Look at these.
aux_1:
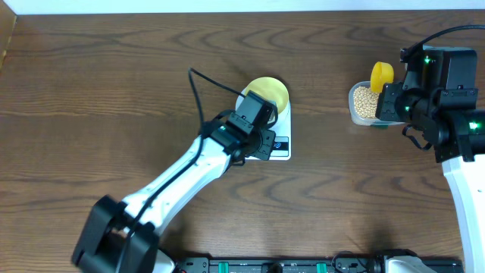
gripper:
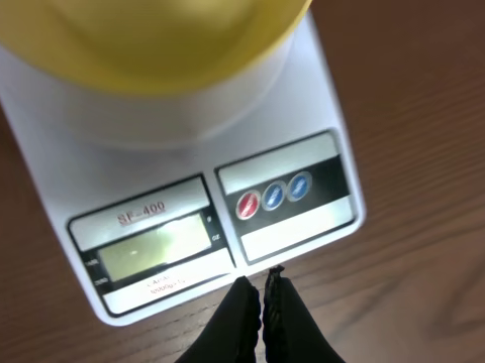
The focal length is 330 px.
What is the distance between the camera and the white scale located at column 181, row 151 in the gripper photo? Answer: around 161 millimeters
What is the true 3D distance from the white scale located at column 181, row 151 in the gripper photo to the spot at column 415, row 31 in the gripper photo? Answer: around 165 millimeters
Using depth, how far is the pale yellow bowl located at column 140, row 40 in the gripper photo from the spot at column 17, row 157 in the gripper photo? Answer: around 90 millimeters
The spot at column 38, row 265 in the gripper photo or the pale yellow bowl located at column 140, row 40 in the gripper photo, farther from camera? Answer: the spot at column 38, row 265 in the gripper photo
